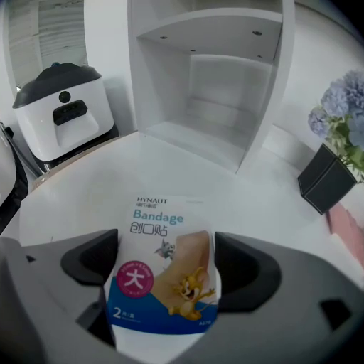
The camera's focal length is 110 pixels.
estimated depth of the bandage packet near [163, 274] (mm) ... 73
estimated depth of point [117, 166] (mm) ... 172
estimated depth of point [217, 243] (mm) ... 76
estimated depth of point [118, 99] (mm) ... 567
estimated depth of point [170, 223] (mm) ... 111
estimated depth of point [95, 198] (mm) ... 125
